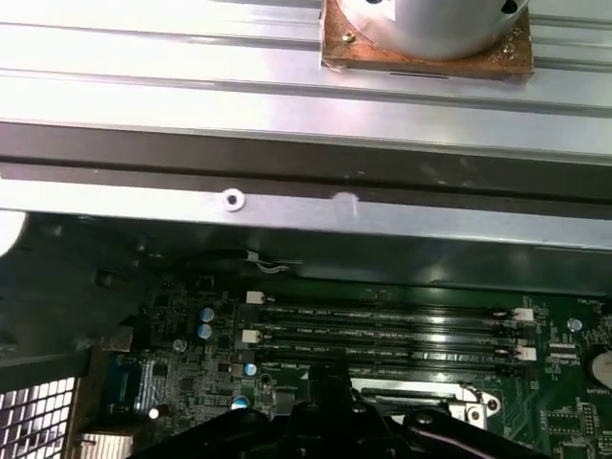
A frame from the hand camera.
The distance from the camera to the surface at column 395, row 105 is 27.2 cm.
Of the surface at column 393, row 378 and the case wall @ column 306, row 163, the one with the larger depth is the surface at column 393, row 378.
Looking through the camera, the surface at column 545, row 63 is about 28.5 cm away.
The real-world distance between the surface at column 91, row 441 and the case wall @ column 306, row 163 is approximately 17.6 cm.
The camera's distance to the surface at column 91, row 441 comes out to 17.3 cm.
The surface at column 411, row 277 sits 20.4 cm from the camera.
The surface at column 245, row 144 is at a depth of 7.9 cm.
